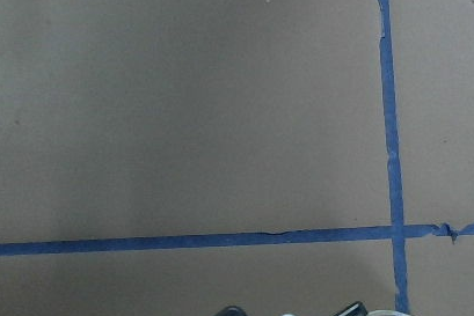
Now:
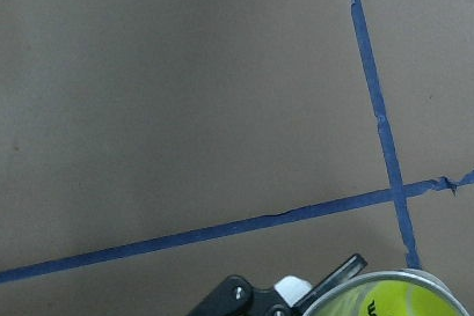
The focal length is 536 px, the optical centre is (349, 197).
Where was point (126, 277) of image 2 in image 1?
[108, 271]
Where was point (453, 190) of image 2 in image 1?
[453, 238]
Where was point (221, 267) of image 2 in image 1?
[207, 278]
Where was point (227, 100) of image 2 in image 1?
[241, 110]
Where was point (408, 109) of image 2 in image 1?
[420, 150]
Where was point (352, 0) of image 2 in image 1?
[383, 33]
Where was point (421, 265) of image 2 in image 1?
[409, 309]
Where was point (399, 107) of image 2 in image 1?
[412, 146]
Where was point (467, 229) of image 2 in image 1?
[461, 280]
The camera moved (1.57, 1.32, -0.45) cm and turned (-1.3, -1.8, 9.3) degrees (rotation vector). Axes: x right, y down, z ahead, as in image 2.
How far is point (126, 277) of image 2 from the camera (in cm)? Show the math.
Match in image 1: (108, 271)
Lens distortion: small
Corrected for the turn = (108, 271) rotated by (1.3, 1.8, -9.3) degrees = (143, 294)
Parallax in x = 143 - 126 = 17 px
Pixels from centre = 143 - 349 = -206 px
Depth = (focal length × move right - pixels from centre × move ahead) / parallax = (536 × 1.57 - (-206) × (-0.45)) / 17 = (841.52 - 92.7) / 17 = 748.82 / 17 = 44.0 cm
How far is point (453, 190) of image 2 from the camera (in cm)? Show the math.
Match in image 1: (453, 238)
Lens distortion: small
Corrected for the turn = (453, 238) rotated by (1.3, 1.8, -9.3) degrees = (475, 207)
Parallax in x = 475 - 453 = 22 px
Pixels from centre = 475 - 349 = 126 px
Depth = (focal length × move right - pixels from centre × move ahead) / parallax = (536 × 1.57 - 126 × (-0.45)) / 22 = (841.52 - (-56.7)) / 22 = 898.22 / 22 = 40.8 cm
